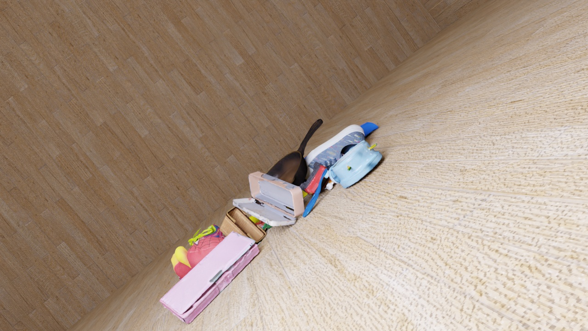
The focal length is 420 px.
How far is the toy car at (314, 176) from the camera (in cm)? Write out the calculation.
Edge pixels: (322, 165), (305, 192)
True size across the line of sight ~ 8.6 cm
Size in pixels = sqrt((322 - 305)**2 + (192 - 165)**2) = 32 px
Distance = focal length * true size / size in pixels = 420 * 8.6 / 32 = 112.9 cm
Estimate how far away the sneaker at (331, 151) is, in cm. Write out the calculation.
Edge pixels: (307, 169), (363, 131)
True size across the line of sight ~ 20.1 cm
Size in pixels = sqrt((363 - 307)**2 + (169 - 131)**2) = 68 px
Distance = focal length * true size / size in pixels = 420 * 20.1 / 68 = 124.1 cm
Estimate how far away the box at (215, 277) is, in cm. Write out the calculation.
Edge pixels: (248, 237), (173, 313)
True size across the line of sight ~ 24.0 cm
Size in pixels = sqrt((248 - 173)**2 + (313 - 237)**2) = 107 px
Distance = focal length * true size / size in pixels = 420 * 24.0 / 107 = 94.2 cm
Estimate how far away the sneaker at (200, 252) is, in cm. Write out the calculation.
Edge pixels: (174, 269), (219, 228)
True size across the line of sight ~ 20.5 cm
Size in pixels = sqrt((219 - 174)**2 + (269 - 228)**2) = 61 px
Distance = focal length * true size / size in pixels = 420 * 20.5 / 61 = 141.1 cm
